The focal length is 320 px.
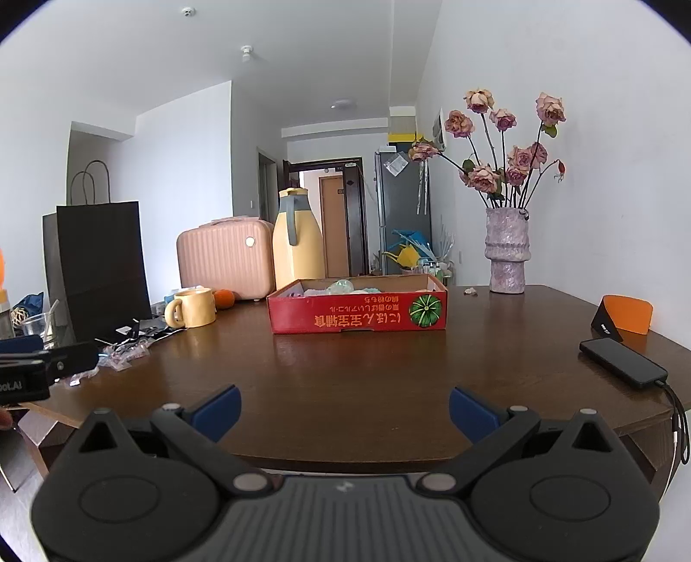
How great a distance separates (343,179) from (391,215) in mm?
2033

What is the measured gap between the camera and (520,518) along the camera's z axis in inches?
1.75

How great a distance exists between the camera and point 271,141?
397.5 cm

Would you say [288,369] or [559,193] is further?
[559,193]

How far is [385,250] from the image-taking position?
11.178 feet

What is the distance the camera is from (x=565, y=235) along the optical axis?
2.556ft

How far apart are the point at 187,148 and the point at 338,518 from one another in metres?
3.662

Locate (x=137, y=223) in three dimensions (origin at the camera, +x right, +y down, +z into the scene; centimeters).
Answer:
(-53.3, -22.0, 67.2)

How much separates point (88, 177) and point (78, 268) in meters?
3.985

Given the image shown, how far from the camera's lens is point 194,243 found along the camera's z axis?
87.3 centimetres

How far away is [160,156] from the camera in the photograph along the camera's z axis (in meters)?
2.828

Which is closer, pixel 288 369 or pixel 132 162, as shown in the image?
pixel 288 369

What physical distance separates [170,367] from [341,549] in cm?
50.2

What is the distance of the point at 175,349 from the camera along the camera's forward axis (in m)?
0.543

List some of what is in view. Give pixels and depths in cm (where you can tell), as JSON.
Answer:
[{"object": "red box", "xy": [359, 318], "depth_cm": 57.1}, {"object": "phone", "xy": [622, 361]}]

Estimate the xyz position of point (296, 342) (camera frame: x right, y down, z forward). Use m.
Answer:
(-0.086, 0.056, 0.550)

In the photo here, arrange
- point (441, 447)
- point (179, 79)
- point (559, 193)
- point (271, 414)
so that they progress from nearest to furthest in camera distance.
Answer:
point (441, 447) → point (271, 414) → point (559, 193) → point (179, 79)

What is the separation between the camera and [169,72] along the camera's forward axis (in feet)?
6.900
